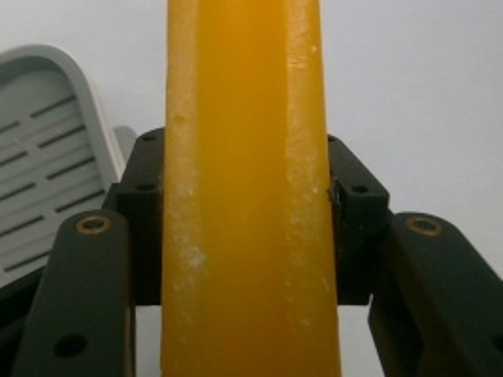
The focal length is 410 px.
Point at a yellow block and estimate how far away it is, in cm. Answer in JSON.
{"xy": [249, 289], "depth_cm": 7.5}
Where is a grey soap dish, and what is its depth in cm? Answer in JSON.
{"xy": [10, 157], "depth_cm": 19.4}
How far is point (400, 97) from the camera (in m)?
0.254
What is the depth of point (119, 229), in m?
0.075
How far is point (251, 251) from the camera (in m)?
0.076
